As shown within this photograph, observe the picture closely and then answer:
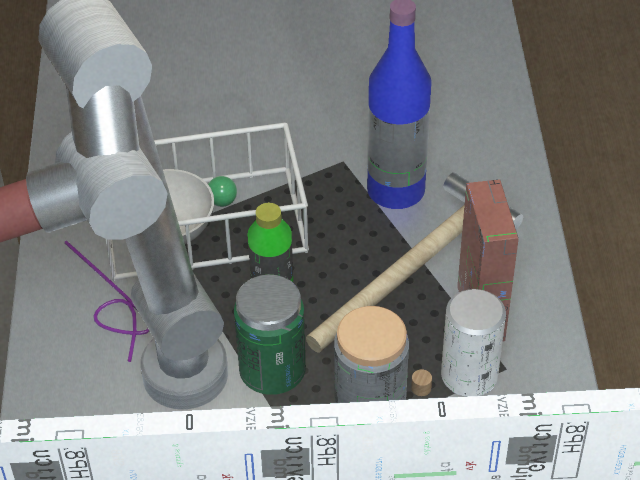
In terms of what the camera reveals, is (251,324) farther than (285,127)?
No

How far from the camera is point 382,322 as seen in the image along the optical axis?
1.602 metres

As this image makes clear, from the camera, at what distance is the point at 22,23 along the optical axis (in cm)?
355.4

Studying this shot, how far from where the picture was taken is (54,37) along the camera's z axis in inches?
51.41

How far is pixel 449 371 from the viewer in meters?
1.675

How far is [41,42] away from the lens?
4.364ft

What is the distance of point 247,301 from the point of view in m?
1.621

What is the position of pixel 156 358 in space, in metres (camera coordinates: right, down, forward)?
(-0.188, 0.137, 1.694)

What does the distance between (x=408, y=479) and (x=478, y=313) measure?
484mm

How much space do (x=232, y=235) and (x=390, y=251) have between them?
0.662 feet

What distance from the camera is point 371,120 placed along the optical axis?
1.809 meters

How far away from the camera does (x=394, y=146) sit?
1812mm

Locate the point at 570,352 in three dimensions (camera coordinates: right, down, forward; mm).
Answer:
(296, 133, 1736)

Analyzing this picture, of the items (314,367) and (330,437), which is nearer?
(330,437)

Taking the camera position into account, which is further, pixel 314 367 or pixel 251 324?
pixel 314 367

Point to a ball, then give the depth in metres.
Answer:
(223,190), 1.873 metres

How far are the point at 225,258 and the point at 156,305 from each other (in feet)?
0.868

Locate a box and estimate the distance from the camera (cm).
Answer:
[488, 242], 161.0 cm

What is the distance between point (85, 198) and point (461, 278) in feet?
1.995
